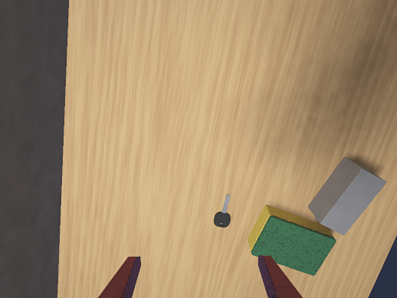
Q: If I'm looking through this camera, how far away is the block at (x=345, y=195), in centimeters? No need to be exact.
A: 37 centimeters
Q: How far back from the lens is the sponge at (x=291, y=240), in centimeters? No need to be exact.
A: 40 centimeters
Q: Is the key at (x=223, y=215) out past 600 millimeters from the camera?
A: no
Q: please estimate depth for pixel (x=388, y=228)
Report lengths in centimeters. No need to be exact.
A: 44 centimeters
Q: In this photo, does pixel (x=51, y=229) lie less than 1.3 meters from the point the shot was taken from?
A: yes
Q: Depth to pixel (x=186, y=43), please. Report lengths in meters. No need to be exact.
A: 0.36 meters
